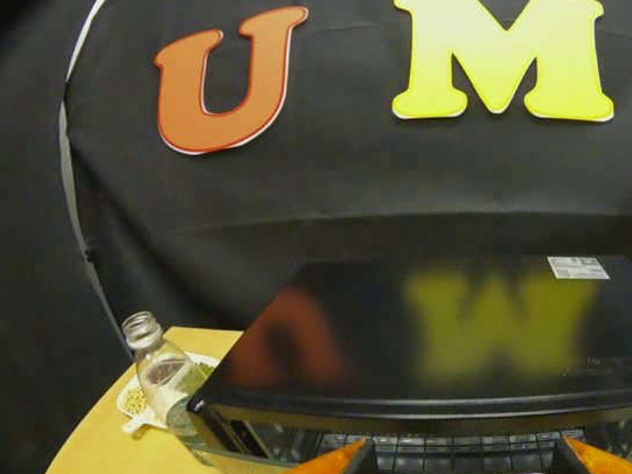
Prompt: Give the depth of point column 443, row 207 relative to the camera. Give it in centimetres. Leave out the unit.
Response: 53.1

Prompt: Would point column 412, row 391 be farther from the viewpoint than the black electric oven at column 451, row 339? Write 1 for yes and 0 for no.
Response: 0

Prompt: 10 centimetres — is point column 341, row 295 closer than that to the camera? Write 1 for yes and 0 for no.
Response: 0

Prompt: From the viewpoint of this shot, is point column 389, row 183 under 30 centimetres away? Write 1 for yes and 0 for no.
Response: 0

Prompt: Estimate the distance from the camera to point column 250, row 277. Give it in centimetres. Leave out the unit.
Response: 66.9

Prompt: what depth is point column 488, row 213 at
Give it in centimetres. Leave out the unit.
Response: 51.0

Prompt: What's the depth to point column 507, row 25 in centimetres? Leave out the unit.
Response: 43.0

